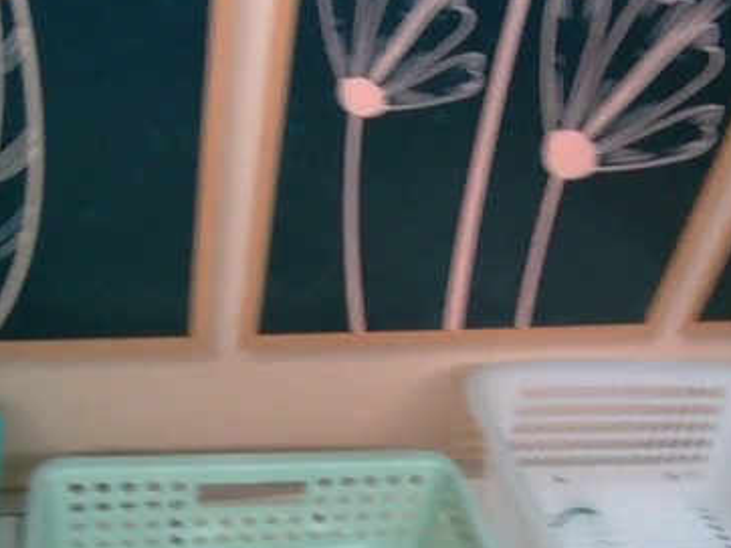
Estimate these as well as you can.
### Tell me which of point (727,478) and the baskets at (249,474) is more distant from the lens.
The more distant is point (727,478).

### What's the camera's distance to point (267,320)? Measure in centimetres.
About 52.7 centimetres from the camera.

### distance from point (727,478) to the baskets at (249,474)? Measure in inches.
Approximately 14.9 inches.

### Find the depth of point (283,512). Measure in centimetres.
Estimated at 48.8 centimetres.

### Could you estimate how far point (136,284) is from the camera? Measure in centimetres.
48.4 centimetres, roughly.

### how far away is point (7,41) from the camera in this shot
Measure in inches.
Close to 15.5 inches.

